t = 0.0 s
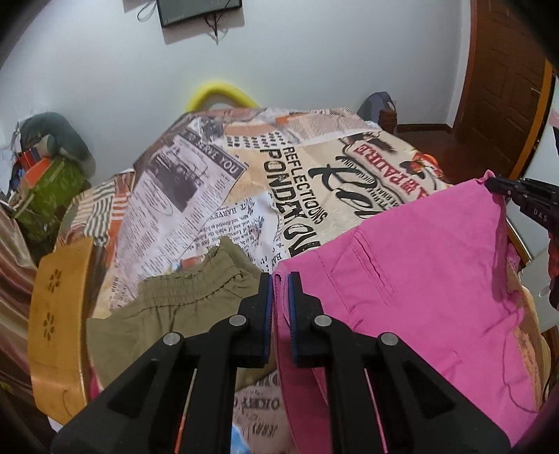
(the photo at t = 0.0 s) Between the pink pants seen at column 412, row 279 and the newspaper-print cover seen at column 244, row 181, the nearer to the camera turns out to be the pink pants.
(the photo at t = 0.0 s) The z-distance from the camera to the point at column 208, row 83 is ninety-four centimetres.
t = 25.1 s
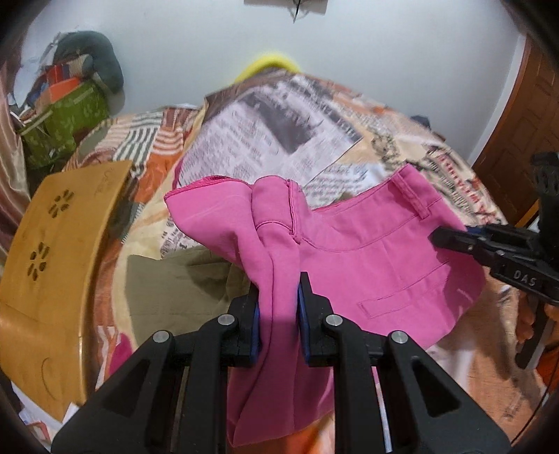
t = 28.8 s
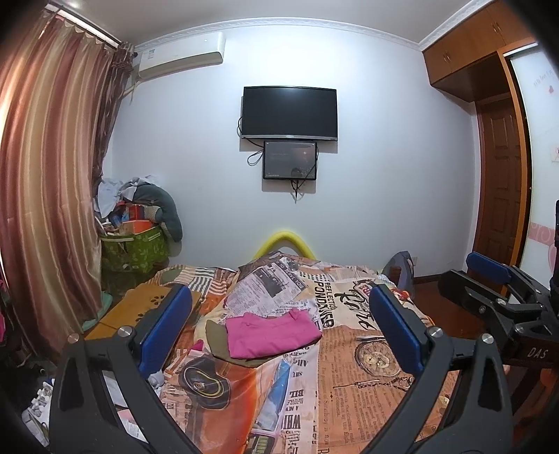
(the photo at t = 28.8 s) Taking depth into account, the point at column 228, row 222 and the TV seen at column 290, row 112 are one hundred one centimetres apart.
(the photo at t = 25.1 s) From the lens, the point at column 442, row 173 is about thirty-six centimetres away.
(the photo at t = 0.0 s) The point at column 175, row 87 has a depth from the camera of eighty-nine centimetres.
